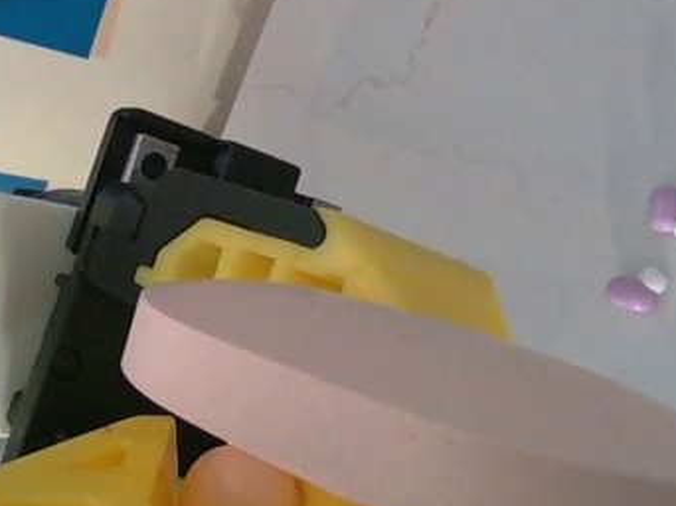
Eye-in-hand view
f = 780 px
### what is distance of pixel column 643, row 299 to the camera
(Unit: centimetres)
~38.4 cm

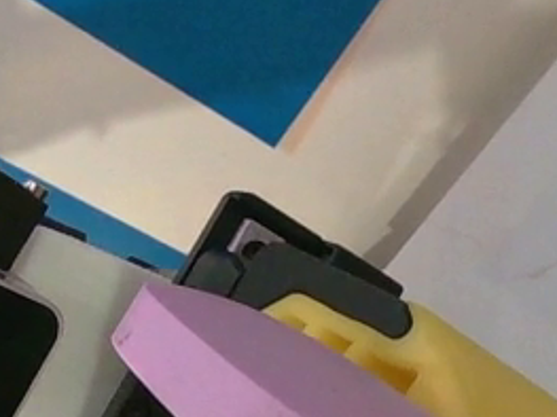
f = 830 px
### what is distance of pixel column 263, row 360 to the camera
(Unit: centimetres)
~8.3 cm

